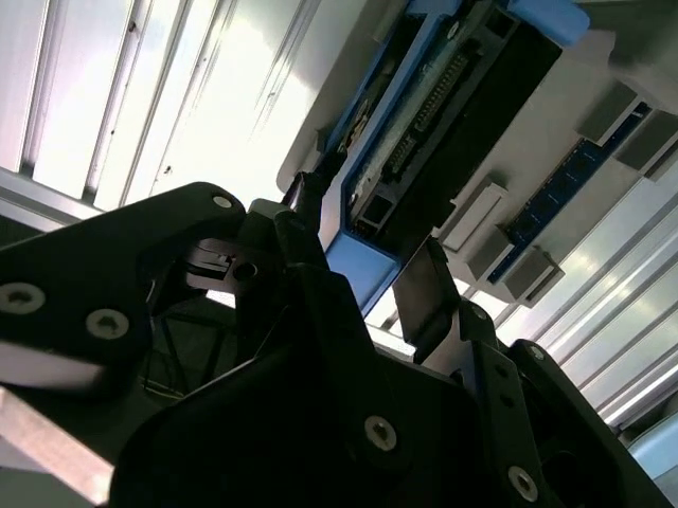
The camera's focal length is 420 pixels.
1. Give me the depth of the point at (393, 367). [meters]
Roughly 0.087 meters.
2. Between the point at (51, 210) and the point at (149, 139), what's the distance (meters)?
The distance is about 0.092 meters.
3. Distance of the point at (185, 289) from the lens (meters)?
0.098 meters, roughly.
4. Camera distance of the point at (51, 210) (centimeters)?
I'd estimate 28.7 centimeters.
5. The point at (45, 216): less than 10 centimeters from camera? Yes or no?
No
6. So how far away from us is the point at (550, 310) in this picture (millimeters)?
Roughly 342 millimeters.
